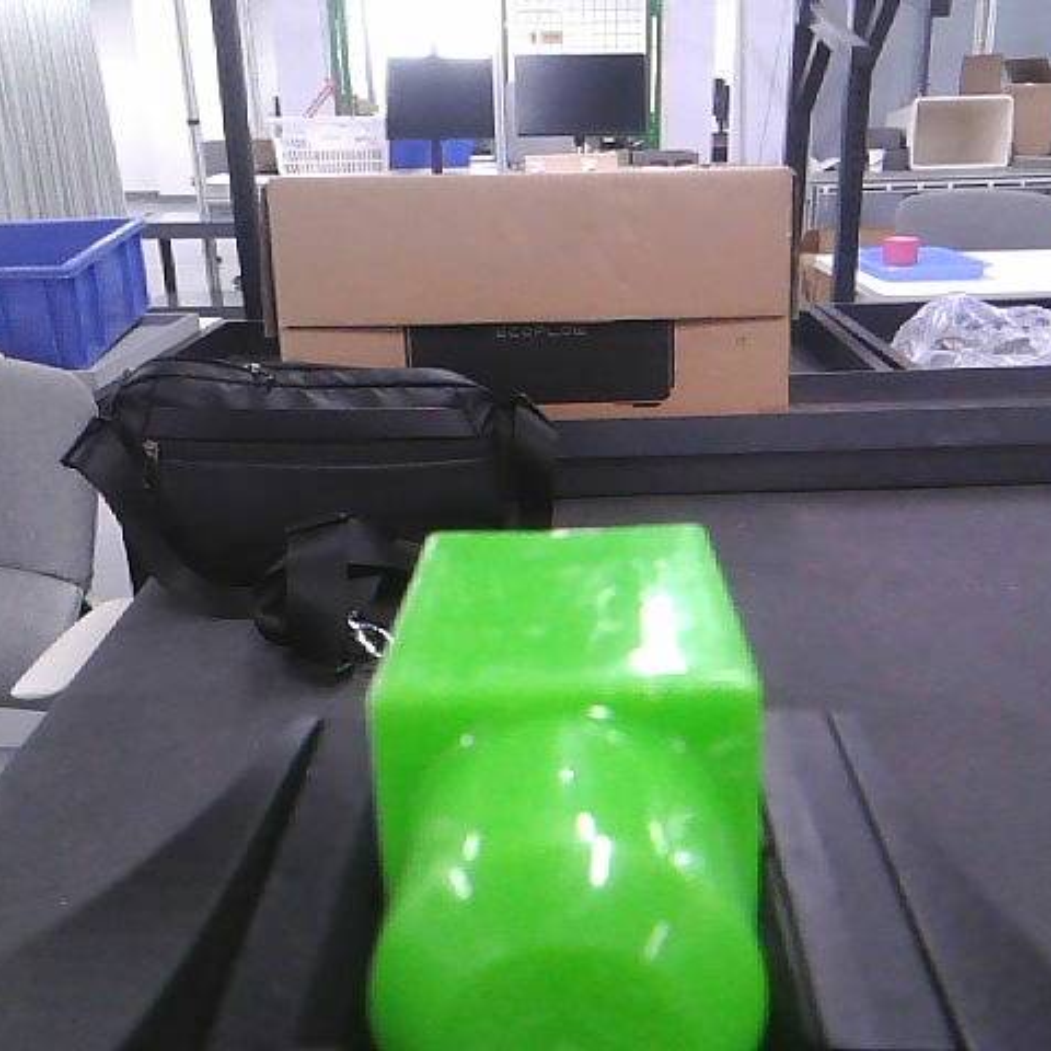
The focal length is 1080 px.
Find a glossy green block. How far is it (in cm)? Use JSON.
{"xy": [568, 688], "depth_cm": 8.4}
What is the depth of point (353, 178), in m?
0.894
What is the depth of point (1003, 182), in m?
3.483
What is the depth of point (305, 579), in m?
0.678
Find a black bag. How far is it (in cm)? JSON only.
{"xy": [276, 491], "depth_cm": 78.6}
